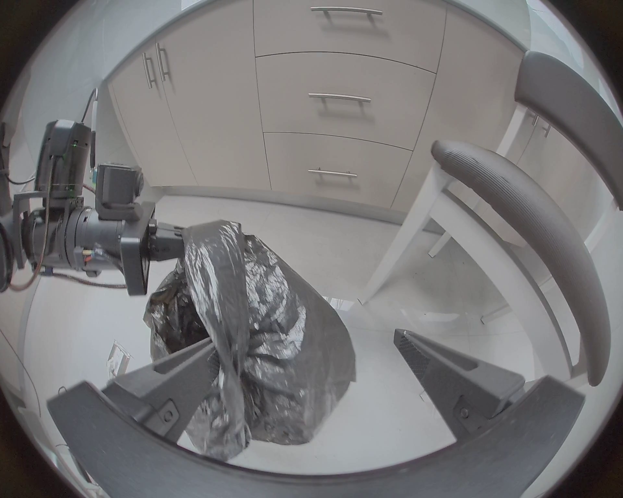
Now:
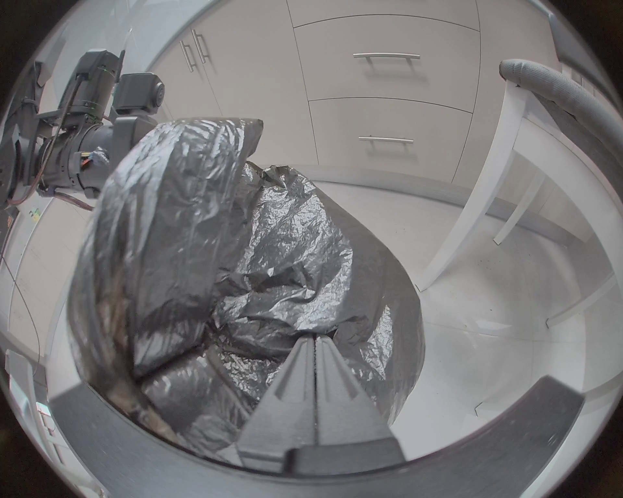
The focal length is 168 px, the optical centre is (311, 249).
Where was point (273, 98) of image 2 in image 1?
[230, 126]
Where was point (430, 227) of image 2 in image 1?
[371, 246]
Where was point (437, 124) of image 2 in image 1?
[379, 160]
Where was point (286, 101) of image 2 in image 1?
[242, 130]
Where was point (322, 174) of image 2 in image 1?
[275, 197]
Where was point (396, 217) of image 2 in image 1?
[341, 239]
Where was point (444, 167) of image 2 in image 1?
[383, 195]
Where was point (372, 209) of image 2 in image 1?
[320, 231]
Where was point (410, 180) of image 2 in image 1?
[354, 204]
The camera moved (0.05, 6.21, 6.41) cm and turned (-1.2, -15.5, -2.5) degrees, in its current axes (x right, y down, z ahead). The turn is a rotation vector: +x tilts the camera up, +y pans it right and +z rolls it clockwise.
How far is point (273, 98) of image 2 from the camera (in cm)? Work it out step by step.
Match in image 1: (230, 126)
Lens distortion: too large to triangulate
Depth by eye ≈ 41.4 cm
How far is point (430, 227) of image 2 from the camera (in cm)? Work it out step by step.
Match in image 1: (371, 246)
Lens distortion: too large to triangulate
Depth by eye ≈ 46.8 cm
